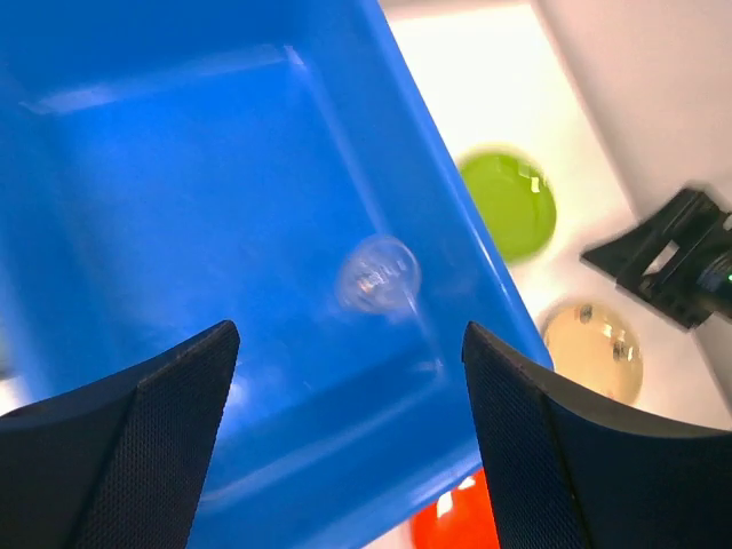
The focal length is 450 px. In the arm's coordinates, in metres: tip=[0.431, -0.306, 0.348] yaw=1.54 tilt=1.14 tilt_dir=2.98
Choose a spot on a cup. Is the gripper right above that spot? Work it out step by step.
Cup: pixel (378, 275)
Spot straight below the gripper: (271, 367)
Offset right in the picture ≈ 0.093 m
Offset up in the picture ≈ 0.089 m
Picture right, in the arm's axes = (cos(yaw), sin(yaw)) = (cos(1.54), sin(1.54)) = (0.031, 1.000)
Picture up, in the arm's axes = (-sin(yaw), cos(yaw)) = (-1.000, 0.031)
Move = offset right · picture right + offset up · picture up = 0.093 · (0.031, 1.000) + 0.089 · (-1.000, 0.031) = (-0.086, 0.096) m
New position = tip + move = (0.431, -0.306) + (-0.086, 0.096) = (0.345, -0.210) m
Length of the move = √((-0.086)² + 0.096²) = 0.129 m
Lined up (within 0.02 m)? 0.129 ≥ 0.02, so no
